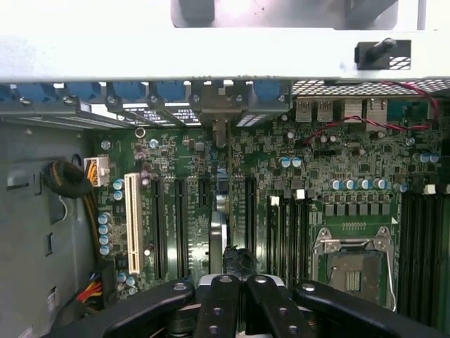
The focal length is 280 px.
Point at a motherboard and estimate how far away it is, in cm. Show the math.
Pixel: (310, 203)
Edge pixels: (97, 195), (402, 207)
Size in the image = sqrt((402 - 97)^2 + (207 - 195)^2) = 305 px
Physical size ≈ 27.5 cm
Depth = focal length * physical size / size in the image = 280 * 27.5 / 305 = 25.2 cm
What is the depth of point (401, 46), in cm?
9.4
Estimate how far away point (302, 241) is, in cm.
25.1
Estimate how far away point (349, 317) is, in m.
0.09
